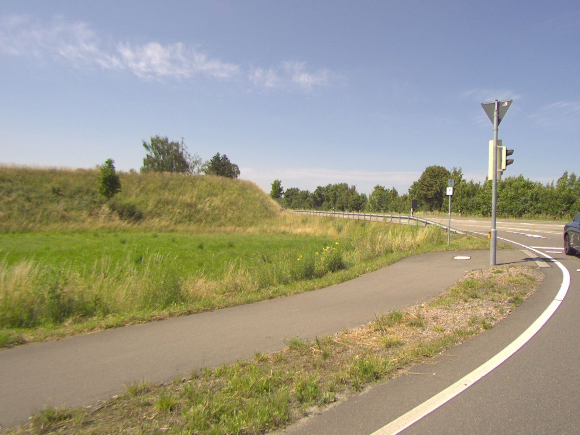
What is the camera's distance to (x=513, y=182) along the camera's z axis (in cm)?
5304

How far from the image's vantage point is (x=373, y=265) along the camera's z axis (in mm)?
11459

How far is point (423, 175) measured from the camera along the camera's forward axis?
7416cm

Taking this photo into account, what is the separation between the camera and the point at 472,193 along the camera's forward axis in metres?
63.4

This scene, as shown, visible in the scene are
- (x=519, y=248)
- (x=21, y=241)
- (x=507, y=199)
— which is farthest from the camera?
(x=507, y=199)

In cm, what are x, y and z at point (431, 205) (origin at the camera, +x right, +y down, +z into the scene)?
(2665, -215, 7328)

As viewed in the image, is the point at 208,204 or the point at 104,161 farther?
the point at 208,204

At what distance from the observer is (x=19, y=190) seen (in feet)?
134

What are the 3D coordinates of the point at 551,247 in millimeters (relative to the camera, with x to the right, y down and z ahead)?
(9734, 1066, 14184)

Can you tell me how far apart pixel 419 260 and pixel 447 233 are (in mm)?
10628

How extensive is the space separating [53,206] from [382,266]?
38.7 meters

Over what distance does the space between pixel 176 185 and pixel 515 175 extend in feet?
152

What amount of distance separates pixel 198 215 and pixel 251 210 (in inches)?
362

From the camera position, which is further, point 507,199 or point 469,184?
point 469,184

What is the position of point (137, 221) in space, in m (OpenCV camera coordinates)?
(-16.04, 0.34, 43.51)

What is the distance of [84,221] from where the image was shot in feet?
132

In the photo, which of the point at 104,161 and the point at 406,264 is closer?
the point at 406,264

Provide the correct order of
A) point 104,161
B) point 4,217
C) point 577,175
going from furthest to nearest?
point 577,175, point 104,161, point 4,217

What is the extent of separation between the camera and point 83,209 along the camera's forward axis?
41.9 metres

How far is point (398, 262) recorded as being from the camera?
12.1 metres

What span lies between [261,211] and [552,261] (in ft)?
156

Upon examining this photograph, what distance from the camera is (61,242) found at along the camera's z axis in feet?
98.4

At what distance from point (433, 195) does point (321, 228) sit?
113 feet
